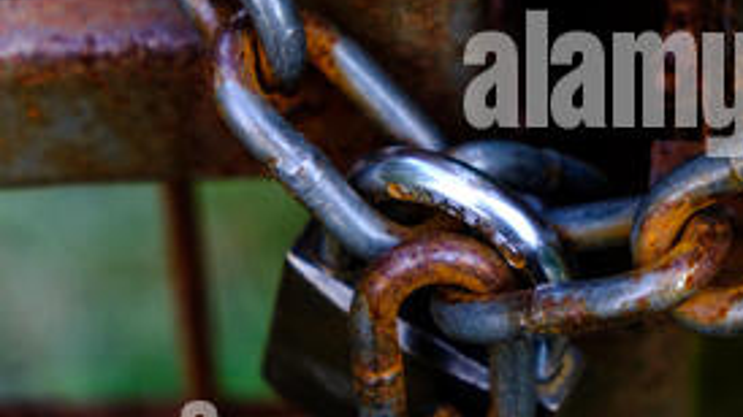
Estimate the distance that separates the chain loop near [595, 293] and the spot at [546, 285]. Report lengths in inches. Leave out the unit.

0.3

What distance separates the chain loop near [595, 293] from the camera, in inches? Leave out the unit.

12.6

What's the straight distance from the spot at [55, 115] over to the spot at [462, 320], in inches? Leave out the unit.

3.5

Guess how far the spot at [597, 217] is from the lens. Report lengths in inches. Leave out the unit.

13.1

